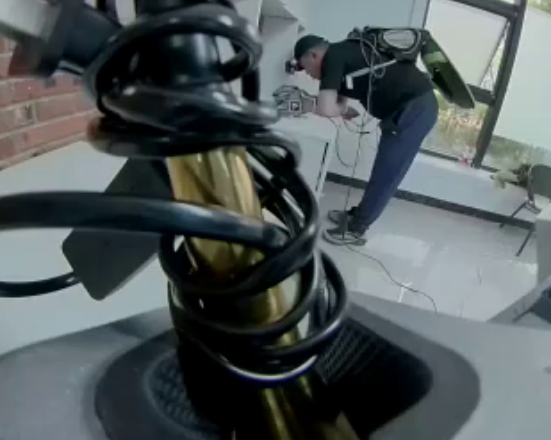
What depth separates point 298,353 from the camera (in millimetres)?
82

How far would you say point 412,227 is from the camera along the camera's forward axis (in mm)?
2023

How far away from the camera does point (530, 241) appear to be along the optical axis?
1.99 meters

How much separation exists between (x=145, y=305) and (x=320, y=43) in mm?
1471

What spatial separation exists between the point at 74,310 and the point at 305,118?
3.804ft

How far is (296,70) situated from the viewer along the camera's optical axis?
56.34 inches

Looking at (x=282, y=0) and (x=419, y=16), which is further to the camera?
(x=419, y=16)

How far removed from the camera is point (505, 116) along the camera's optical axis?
6.299 ft

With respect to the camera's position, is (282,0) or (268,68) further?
(268,68)

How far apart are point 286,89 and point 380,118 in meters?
0.53

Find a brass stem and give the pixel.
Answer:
[246,298]

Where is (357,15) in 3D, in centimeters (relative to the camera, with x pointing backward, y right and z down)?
(-163.7, 64.0, -155.9)

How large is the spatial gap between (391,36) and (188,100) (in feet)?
4.62

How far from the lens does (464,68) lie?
5.948 ft

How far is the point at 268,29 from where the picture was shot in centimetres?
138.8

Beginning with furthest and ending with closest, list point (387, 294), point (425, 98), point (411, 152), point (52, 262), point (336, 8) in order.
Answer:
point (336, 8) > point (387, 294) > point (411, 152) > point (425, 98) > point (52, 262)

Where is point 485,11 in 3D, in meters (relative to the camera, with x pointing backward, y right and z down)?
(-1.482, 1.825, -1.693)

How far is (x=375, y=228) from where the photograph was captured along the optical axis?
1.94 meters
